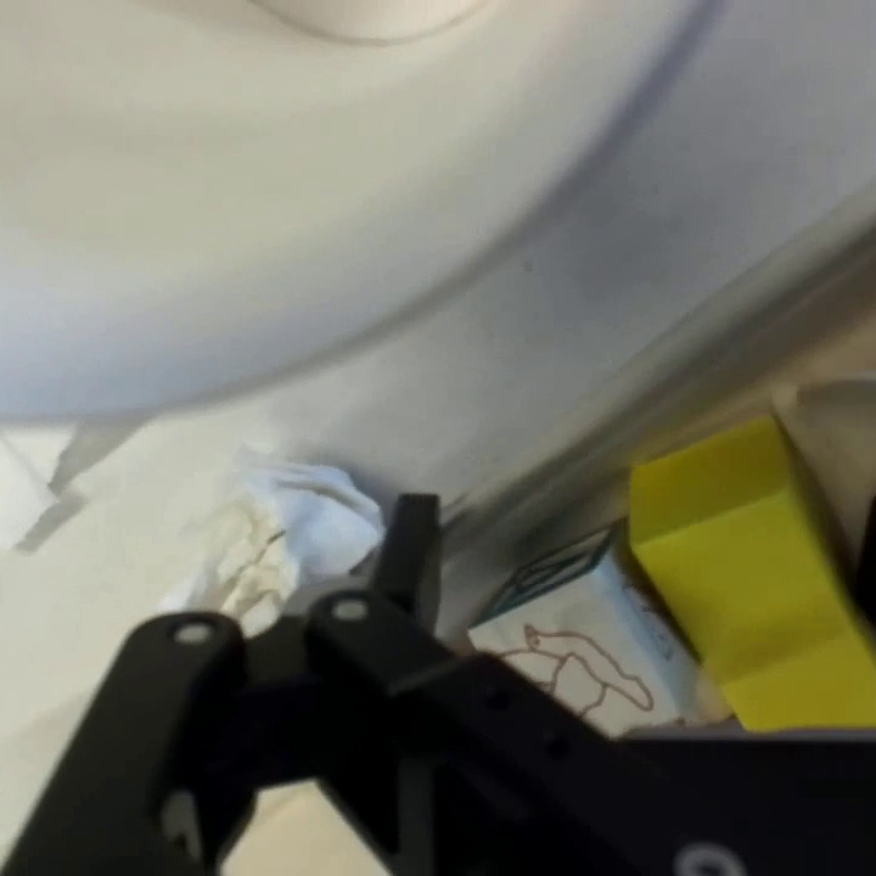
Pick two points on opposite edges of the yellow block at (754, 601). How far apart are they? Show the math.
Real span ~ 2.8 cm
Edges: (682, 633), (836, 567)
Apparent span = sqrt((836 - 682)**2 + (633 - 567)**2) = 168 px
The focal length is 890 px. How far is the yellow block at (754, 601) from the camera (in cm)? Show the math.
Distance = focal length * real span / apparent span = 890 * 2.8 / 168 = 14.8 cm
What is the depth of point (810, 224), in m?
0.153
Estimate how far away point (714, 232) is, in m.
0.155
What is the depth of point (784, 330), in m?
0.158
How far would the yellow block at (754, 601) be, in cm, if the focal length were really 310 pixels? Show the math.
Distance = focal length * real span / apparent span = 310 * 2.8 / 168 = 5.2 cm
